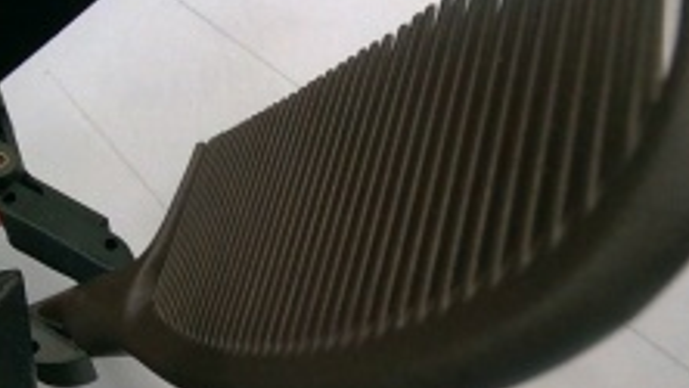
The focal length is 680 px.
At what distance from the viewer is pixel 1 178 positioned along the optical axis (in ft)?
0.520

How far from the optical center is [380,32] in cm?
35.6

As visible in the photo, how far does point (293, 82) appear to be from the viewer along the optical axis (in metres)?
0.360

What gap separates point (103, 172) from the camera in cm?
37.5

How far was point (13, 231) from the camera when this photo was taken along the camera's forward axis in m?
0.159

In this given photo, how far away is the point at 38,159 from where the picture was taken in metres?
0.405

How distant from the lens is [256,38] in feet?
1.286

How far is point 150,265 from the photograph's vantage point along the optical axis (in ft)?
0.420

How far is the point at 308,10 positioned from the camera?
1.275ft
